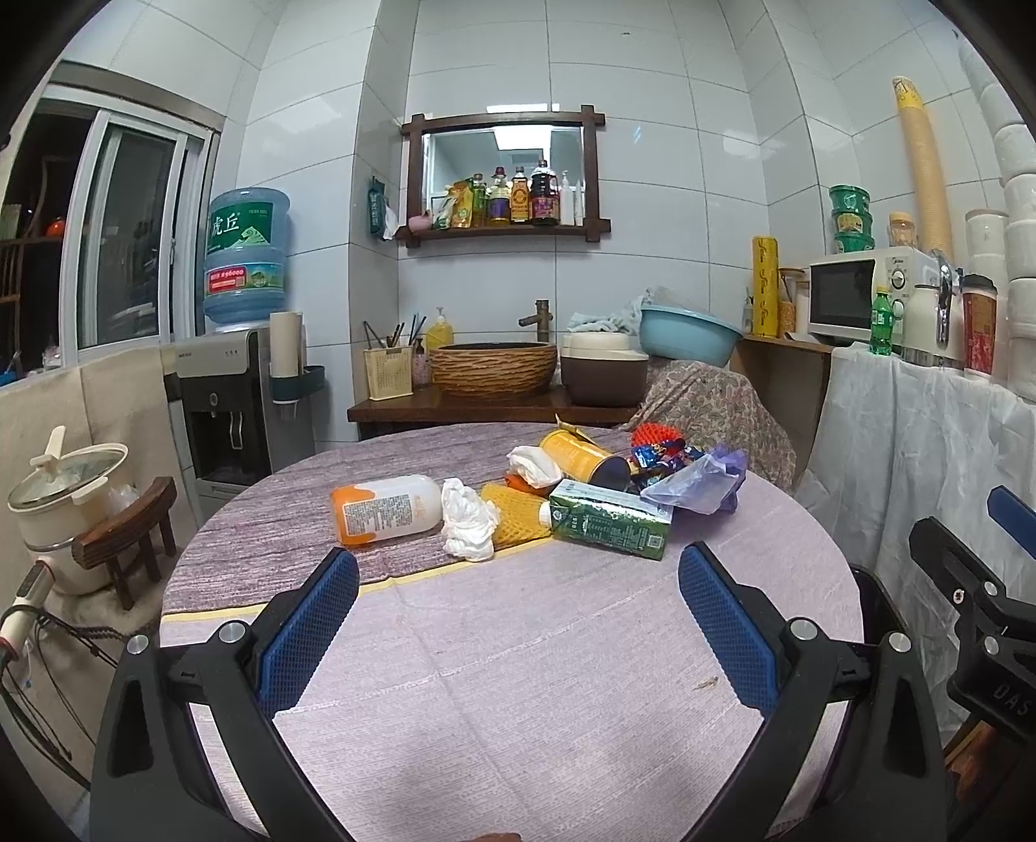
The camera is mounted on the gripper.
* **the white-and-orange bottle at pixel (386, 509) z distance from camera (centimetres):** 37.5
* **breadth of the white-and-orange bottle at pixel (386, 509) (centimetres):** 6.4
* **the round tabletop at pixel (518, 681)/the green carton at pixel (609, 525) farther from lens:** green carton
